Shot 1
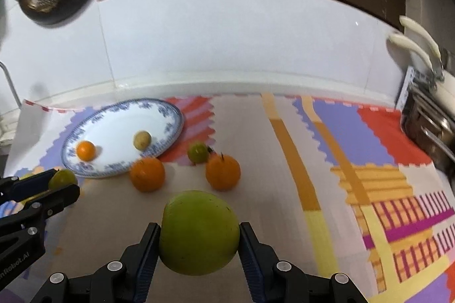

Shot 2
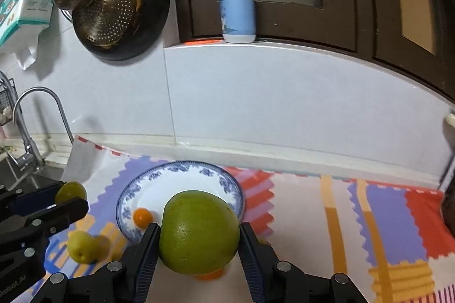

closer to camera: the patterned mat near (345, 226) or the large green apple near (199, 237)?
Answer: large green apple
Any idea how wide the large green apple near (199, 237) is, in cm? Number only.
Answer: 4.0
